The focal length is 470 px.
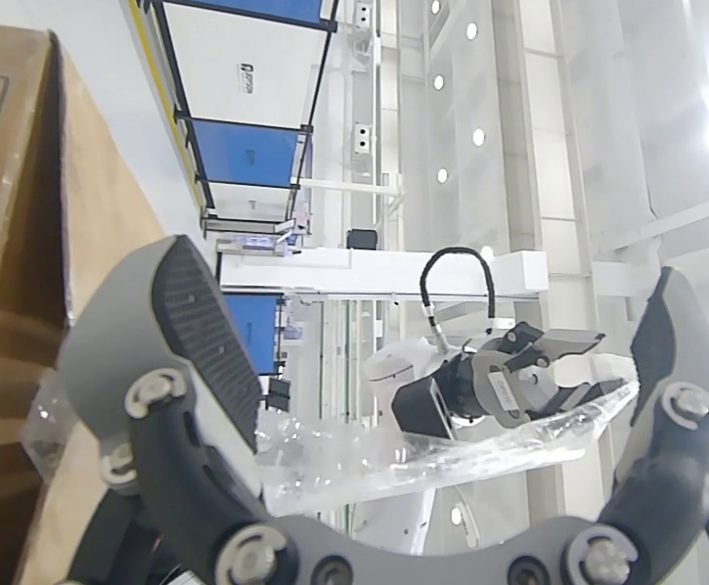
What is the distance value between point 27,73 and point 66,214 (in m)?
0.056

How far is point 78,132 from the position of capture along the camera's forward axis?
7.24 inches

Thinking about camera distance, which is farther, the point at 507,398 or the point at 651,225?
the point at 651,225

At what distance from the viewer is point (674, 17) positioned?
4.119m

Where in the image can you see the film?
[498, 447]

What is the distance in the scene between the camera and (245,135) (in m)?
4.327

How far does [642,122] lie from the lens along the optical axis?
4674 millimetres

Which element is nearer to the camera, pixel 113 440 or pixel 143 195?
pixel 113 440

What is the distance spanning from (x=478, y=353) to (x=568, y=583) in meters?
0.351

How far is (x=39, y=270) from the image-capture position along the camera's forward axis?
0.178 meters

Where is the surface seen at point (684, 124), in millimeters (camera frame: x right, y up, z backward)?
(3361, 1714, -4168)

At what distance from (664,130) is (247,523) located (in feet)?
18.851

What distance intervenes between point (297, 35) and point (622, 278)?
14.223 ft

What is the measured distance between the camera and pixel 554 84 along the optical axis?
220.06 inches

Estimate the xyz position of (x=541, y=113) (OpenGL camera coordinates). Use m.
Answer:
(2.379, 2.296, -5.550)

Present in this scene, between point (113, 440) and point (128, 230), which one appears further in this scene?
point (128, 230)

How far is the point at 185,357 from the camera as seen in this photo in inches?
3.76

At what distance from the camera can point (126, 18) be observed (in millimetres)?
2576
